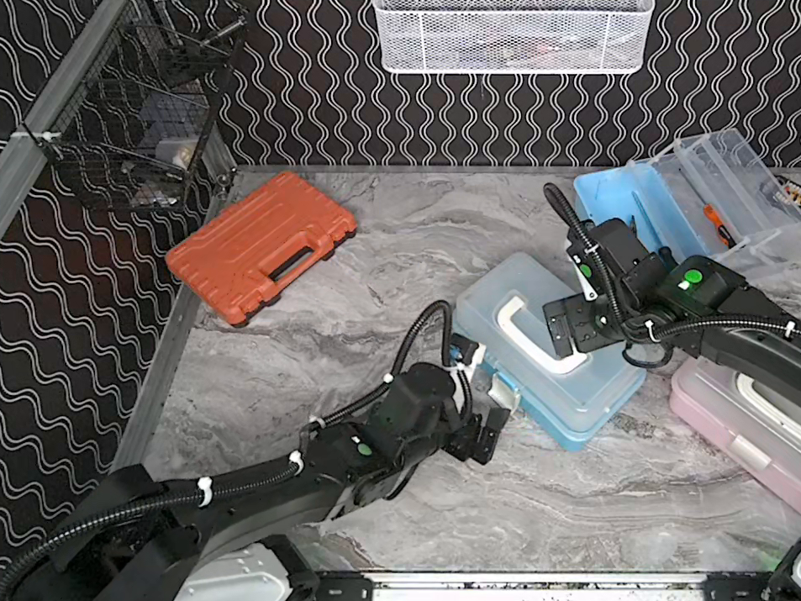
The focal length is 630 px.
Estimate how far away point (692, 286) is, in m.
0.56
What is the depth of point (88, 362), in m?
0.85
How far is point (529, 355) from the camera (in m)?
0.84
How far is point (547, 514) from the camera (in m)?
0.83
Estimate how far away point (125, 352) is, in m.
0.95
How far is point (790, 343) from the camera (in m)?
0.51
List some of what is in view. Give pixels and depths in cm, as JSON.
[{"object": "red plastic tool case", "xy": [257, 250], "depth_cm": 104.0}, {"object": "orange screwdriver in tray", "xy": [713, 214], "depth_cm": 102.8}, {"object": "black wire basket", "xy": [145, 144], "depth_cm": 86.1}]
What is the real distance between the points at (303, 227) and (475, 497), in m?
0.52
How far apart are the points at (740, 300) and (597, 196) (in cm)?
64.8
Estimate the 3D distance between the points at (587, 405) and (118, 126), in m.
0.79
